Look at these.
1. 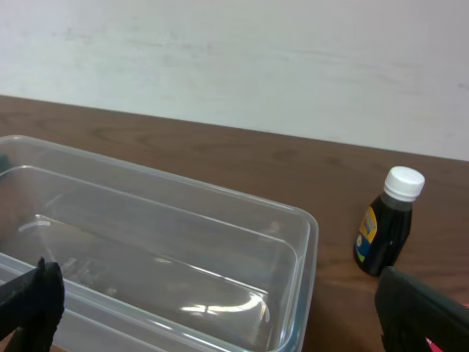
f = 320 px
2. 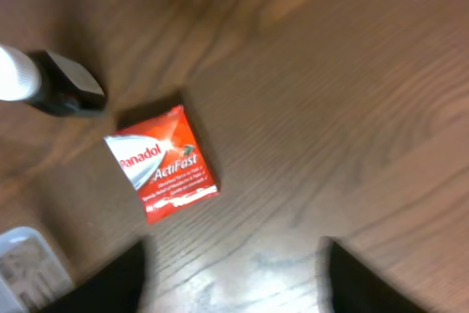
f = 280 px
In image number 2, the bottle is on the left.
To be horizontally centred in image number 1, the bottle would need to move left.
